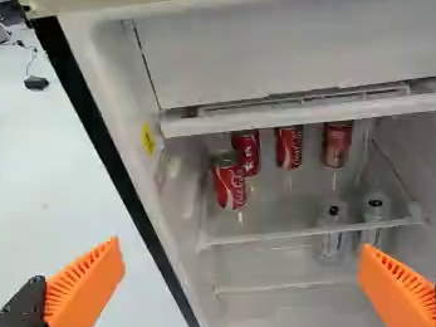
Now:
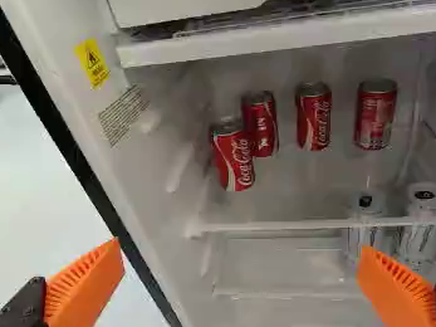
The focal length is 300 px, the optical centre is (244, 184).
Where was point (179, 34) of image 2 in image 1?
[203, 113]
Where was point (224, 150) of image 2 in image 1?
[224, 179]
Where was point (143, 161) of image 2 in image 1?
[173, 200]
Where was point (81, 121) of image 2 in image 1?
[144, 185]
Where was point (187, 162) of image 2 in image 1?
[195, 190]
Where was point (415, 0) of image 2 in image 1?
[367, 91]
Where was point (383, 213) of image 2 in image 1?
[347, 219]
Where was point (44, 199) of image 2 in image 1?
[17, 214]
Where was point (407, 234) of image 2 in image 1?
[364, 234]
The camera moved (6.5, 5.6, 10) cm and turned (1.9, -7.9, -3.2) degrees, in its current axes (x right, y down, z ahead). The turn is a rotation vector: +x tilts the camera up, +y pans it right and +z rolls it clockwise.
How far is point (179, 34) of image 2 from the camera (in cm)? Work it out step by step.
In image 1: (203, 113)
Lens distortion: small
Corrected for the turn = (203, 113) rotated by (-1.9, 7.9, 3.2) degrees = (248, 123)
Disparity in y = 123 − 34 = 89 px
Pixels from centre = 123 − 184 = -61 px
Depth = (focal length × move down − pixels from centre × move ahead) / disparity = (300 × 5.6 − (-61) × 10) / 89 = (1680 − (-610)) / 89 = 2290 / 89 = 25.7 cm
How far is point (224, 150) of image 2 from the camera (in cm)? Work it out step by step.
In image 1: (224, 179)
Lens distortion: small
Corrected for the turn = (224, 179) rotated by (-1.9, 7.9, 3.2) degrees = (265, 189)
Disparity in x = 265 − 224 = 41 px
Pixels from centre = 265 − 244 = 21 px
Depth = (focal length × move right − pixels from centre × move ahead) / disparity = (300 × 6.5 − 21 × 10) / 41 = (1950 − 210) / 41 = 1740 / 41 = 42.4 cm
